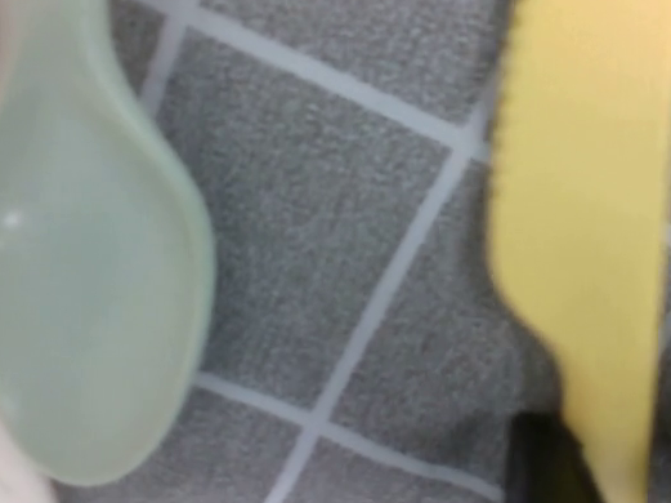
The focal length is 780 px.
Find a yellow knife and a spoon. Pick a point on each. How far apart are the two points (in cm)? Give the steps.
Yellow knife: pixel (594, 213), depth ≈ 10.1 cm
Spoon: pixel (80, 305), depth ≈ 10.7 cm
Difference in the image plane ≈ 6.9 cm
Depth difference = 10.7 − 10.1 = 0.6 cm
Straight-line distance = √(difference in the image plane² + depth difference²) = √(6.9² + 0.6²) = 6.9 cm
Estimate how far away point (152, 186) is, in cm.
10.0
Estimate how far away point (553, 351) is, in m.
0.110
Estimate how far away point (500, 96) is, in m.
0.100
